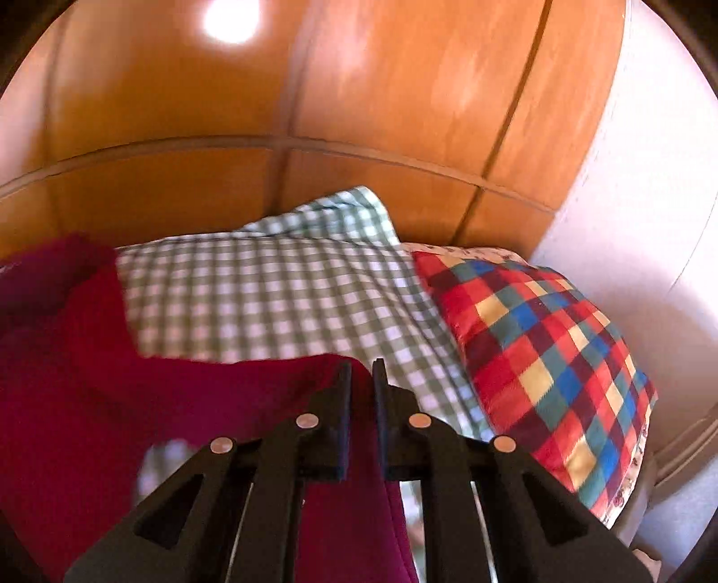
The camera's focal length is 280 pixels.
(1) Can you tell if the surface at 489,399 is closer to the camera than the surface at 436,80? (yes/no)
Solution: yes
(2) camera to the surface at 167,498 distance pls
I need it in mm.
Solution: 42 millimeters
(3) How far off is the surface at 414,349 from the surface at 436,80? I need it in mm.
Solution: 406 millimeters
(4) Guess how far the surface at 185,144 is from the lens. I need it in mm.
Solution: 283 millimeters
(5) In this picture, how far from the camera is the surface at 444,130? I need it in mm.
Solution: 397 millimeters
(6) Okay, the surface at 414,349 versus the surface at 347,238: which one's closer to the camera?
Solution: the surface at 414,349
